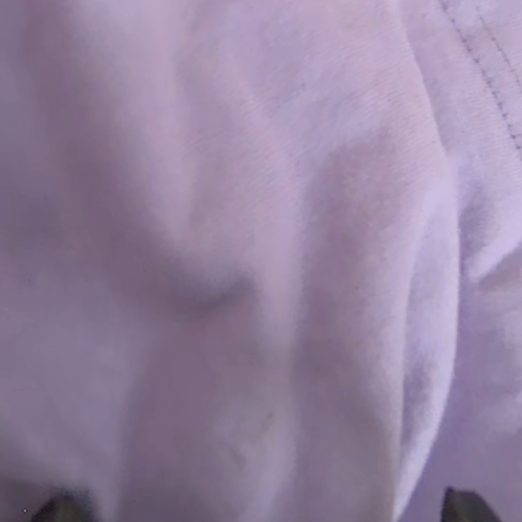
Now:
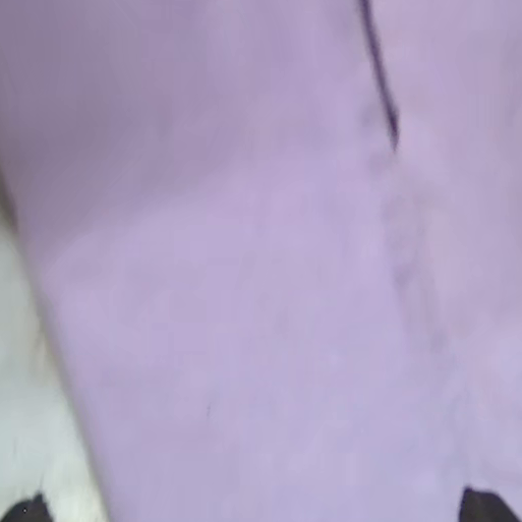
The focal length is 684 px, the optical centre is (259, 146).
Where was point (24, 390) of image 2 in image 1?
out of view
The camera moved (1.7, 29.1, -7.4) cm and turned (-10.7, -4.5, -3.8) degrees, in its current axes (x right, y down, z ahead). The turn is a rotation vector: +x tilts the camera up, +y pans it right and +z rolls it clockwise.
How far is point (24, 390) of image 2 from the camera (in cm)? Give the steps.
In image 1: out of view, so can't triangulate
Depth by eye: about 16.9 cm
